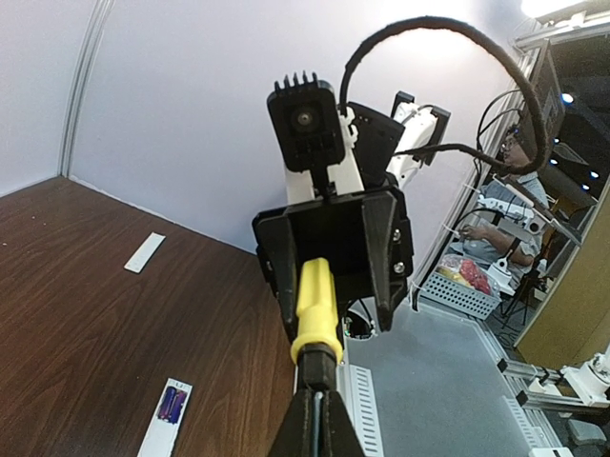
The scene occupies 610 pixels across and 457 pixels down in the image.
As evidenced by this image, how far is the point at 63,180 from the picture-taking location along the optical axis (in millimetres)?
647

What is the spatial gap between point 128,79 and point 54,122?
0.742 feet

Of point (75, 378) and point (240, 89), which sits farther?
point (240, 89)

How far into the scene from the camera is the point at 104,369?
305mm

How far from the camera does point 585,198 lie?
376.1 centimetres

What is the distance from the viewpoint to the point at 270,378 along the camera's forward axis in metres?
0.413

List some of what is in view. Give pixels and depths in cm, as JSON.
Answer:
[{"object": "yellow-handled screwdriver", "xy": [315, 305], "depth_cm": 13.4}, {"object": "batteries", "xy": [173, 403], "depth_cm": 29.9}, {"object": "cover strip", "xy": [146, 251], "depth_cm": 55.2}]

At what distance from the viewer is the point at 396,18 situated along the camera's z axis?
22.93 inches

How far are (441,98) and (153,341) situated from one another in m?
0.722

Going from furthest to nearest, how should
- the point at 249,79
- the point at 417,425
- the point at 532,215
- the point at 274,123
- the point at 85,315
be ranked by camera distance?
the point at 532,215, the point at 249,79, the point at 417,425, the point at 85,315, the point at 274,123

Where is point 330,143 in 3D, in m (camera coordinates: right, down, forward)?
(0.009, -0.052, 0.172)

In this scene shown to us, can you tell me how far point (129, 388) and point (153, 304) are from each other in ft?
0.546

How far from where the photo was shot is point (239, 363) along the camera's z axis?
41.6cm

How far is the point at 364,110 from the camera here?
24.2 centimetres

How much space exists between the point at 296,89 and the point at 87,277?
0.465m

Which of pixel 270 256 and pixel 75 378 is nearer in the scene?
pixel 270 256

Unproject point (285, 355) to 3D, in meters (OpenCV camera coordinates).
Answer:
(-0.042, 0.180, 0.466)

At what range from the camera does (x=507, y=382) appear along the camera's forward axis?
59.2 cm
